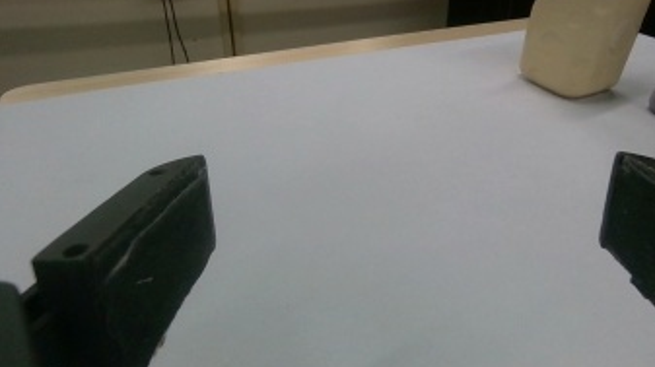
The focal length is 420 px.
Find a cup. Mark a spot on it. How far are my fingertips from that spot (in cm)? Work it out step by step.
Where the fingertips would meet: pixel (404, 168), depth: about 11.2 cm
Cup: pixel (593, 2), depth: about 36.2 cm
Ahead = object depth - fingertip depth = 36.2 - 11.2 = 25.0 cm
Right of the fingertips: about 18.9 cm
Down from the fingertips: about -12.8 cm
Straight-line distance = sqrt(ahead^2 + right^2 + down^2) = sqrt(25.0^2 + 18.9^2 + (-12.8)^2) = 33.9 cm
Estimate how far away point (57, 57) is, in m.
1.238
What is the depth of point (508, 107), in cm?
39.0
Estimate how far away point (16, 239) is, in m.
0.226
